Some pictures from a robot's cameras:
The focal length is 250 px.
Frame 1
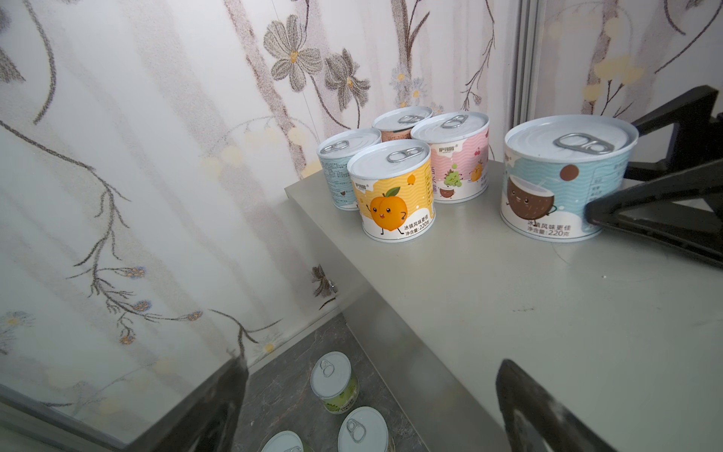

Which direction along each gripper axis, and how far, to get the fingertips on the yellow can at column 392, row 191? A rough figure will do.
right: 0.02m / up: 0.02m / forward: 0.13m
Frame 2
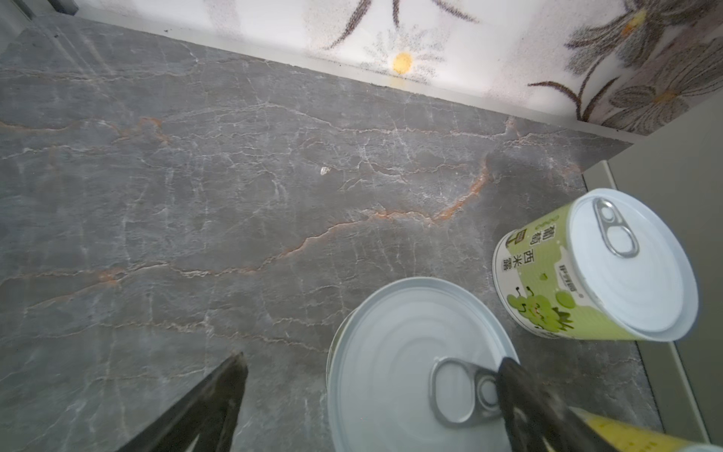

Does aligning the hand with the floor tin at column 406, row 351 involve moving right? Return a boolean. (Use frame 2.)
true
